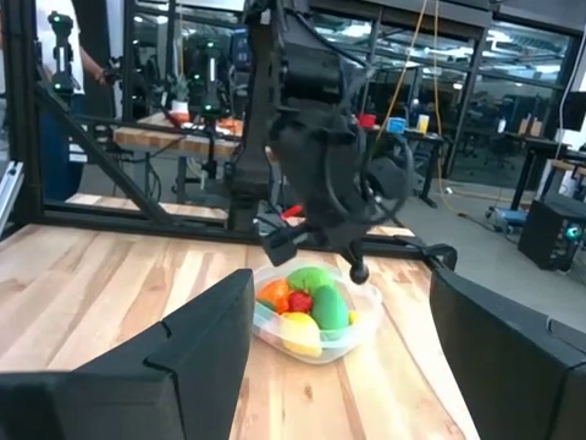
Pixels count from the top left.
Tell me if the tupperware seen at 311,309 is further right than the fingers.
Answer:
nope
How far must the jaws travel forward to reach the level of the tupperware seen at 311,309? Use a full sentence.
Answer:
Ignoring sideways offset, the tupperware seen at 311,309 is ahead of the fingertips along the gripper's axis by 0.317 m.
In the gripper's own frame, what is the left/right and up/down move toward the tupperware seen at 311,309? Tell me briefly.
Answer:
You'd move 0.017 m to the left and 0.217 m down.
